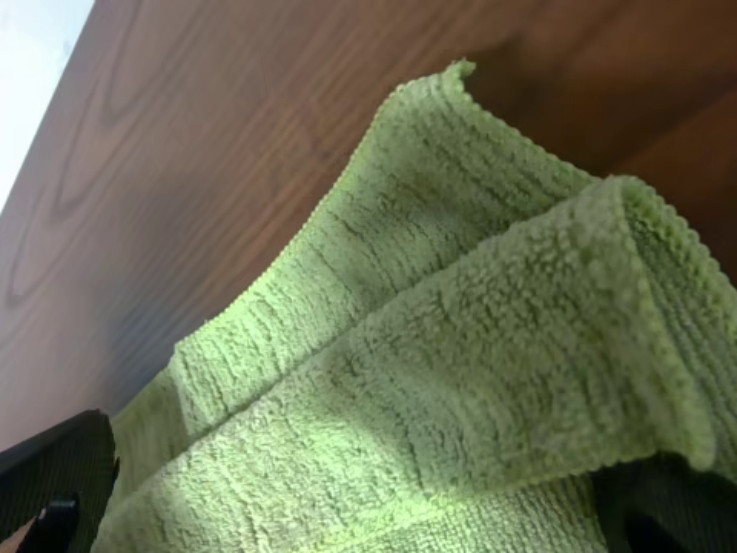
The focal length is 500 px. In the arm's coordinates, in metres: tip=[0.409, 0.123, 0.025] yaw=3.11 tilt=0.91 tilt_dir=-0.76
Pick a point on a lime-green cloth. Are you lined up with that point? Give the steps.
Lime-green cloth: pixel (492, 337)
Where the gripper would land, going straight down: (417, 441)
Offset right in the picture ≈ 0.019 m
Offset up in the picture ≈ 0.023 m
Picture right, in the arm's axes = (cos(yaw), sin(yaw)) = (cos(3.11), sin(3.11)) = (-1.000, 0.032)
Picture up, in the arm's axes = (-sin(yaw), cos(yaw)) = (-0.032, -1.000)
Move = offset right × picture right + offset up × picture up = 0.019 × (-1.000, 0.032) + 0.023 × (-0.032, -1.000) = (-0.020, -0.022) m
Goal = tip + move = (0.409, 0.123) + (-0.020, -0.022) = (0.389, 0.101) m
Length of the move = √((-0.020)² + (-0.022)²) = 0.030 m
Lined up (within 0.02 m)? 0.030 ≥ 0.02, so no
